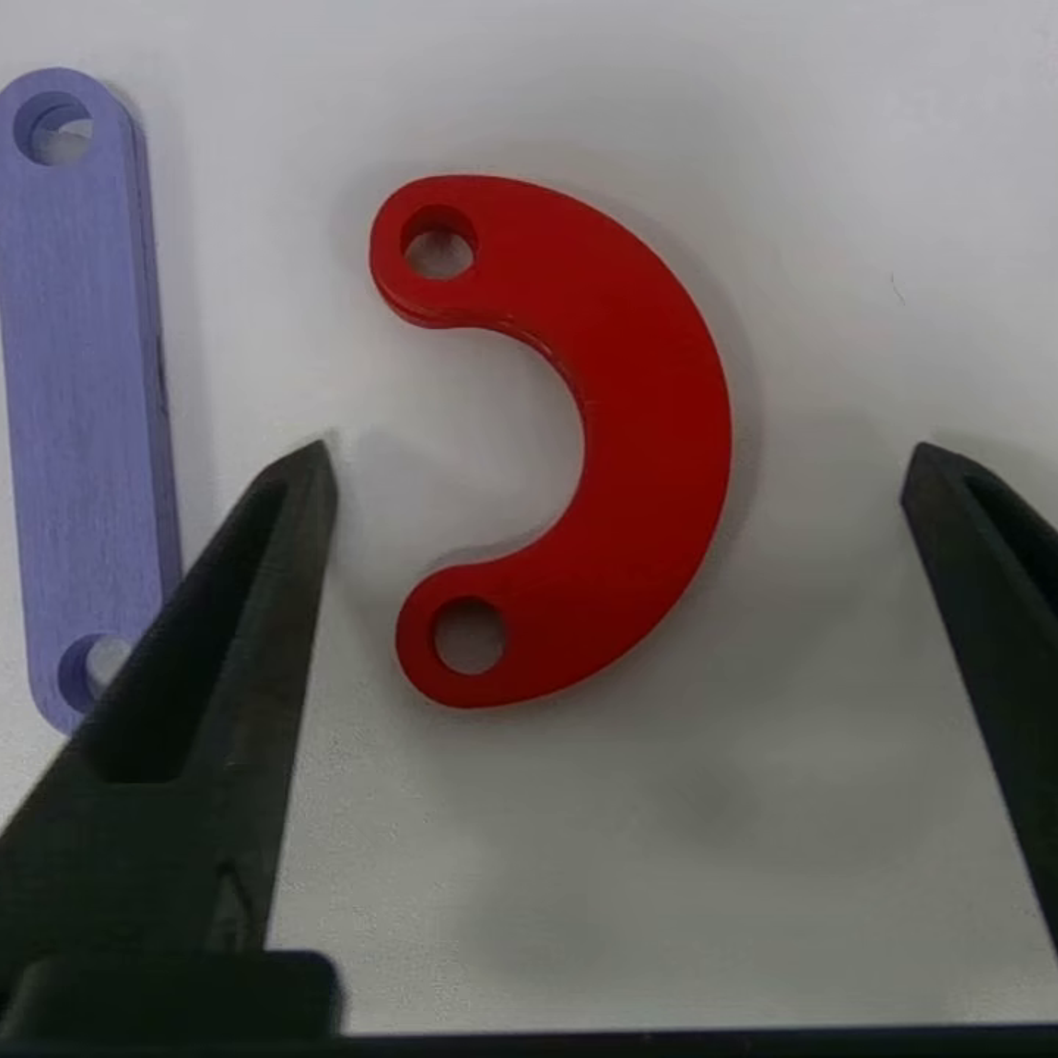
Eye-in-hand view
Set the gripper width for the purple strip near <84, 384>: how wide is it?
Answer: 0.7 inches.
